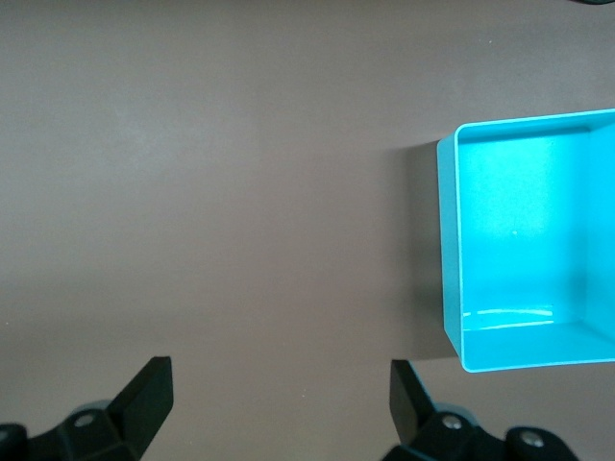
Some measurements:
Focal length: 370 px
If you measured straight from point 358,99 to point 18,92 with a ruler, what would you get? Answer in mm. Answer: 501 mm
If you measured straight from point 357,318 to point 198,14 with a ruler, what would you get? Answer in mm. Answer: 507 mm
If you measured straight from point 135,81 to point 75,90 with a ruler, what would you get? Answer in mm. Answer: 91 mm
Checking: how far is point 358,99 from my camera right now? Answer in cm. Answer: 53.6 cm
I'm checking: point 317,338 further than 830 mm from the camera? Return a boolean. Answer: False
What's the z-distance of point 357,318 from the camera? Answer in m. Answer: 0.587 m
